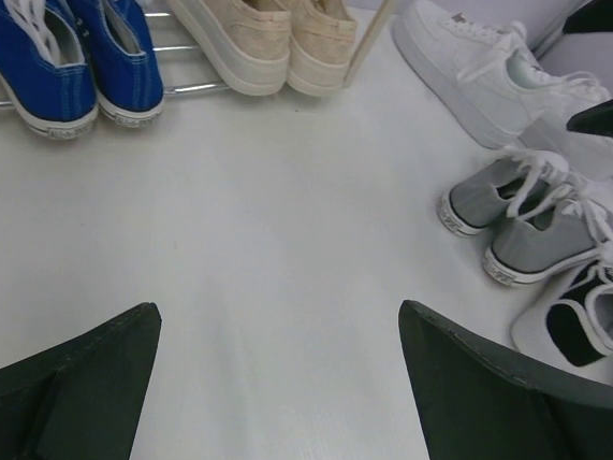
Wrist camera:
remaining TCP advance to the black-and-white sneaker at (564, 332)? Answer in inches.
The axial distance from the jaws to the black-and-white sneaker at (564, 332) is 5.6 inches.
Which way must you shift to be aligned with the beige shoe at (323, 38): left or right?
The side of the gripper that the beige shoe at (323, 38) is on is the right.
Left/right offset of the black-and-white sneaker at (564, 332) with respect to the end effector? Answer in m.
The TCP must translate sideways to align with the black-and-white sneaker at (564, 332), by 0.301 meters to the right.
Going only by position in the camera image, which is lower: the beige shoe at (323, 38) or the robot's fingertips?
The robot's fingertips are lower in the camera image.
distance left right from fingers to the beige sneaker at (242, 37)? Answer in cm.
The TCP must translate sideways to align with the beige sneaker at (242, 37), by 3.9 centimeters to the left.
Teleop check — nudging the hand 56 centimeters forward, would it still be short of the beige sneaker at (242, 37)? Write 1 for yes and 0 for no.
0
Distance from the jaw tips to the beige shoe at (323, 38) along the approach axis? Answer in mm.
The beige shoe at (323, 38) lies ahead of the gripper tips, along the gripper axis, by 401 millimeters.
